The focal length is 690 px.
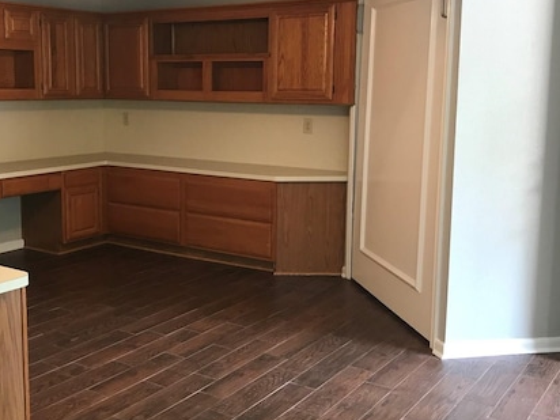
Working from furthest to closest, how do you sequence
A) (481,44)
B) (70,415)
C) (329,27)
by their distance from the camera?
1. (329,27)
2. (481,44)
3. (70,415)

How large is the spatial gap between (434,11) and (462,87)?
0.54 metres

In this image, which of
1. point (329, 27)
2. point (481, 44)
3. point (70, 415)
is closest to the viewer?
point (70, 415)

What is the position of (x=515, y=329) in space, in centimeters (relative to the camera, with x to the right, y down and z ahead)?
(132, 67, 406)

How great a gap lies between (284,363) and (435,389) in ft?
2.60

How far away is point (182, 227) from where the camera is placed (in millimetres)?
5823

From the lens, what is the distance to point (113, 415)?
10.4ft

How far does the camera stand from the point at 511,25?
147 inches

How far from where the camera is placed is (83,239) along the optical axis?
19.9ft

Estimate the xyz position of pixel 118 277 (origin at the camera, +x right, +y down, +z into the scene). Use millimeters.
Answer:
(-1244, 525, 5299)

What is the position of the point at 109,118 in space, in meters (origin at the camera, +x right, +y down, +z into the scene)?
(-1.69, -0.90, 6.76)

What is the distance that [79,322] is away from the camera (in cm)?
431

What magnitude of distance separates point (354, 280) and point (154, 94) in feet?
7.92

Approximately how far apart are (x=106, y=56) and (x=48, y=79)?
0.72 metres

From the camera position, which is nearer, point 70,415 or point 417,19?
point 70,415

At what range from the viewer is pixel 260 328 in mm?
4351

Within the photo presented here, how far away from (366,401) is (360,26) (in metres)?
2.82

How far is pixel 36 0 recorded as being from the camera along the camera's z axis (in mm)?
5904

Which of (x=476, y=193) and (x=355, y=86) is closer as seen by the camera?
(x=476, y=193)

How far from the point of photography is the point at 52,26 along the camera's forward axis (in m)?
5.72

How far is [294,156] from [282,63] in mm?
831

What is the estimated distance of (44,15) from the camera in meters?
5.62

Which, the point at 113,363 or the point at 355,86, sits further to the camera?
the point at 355,86
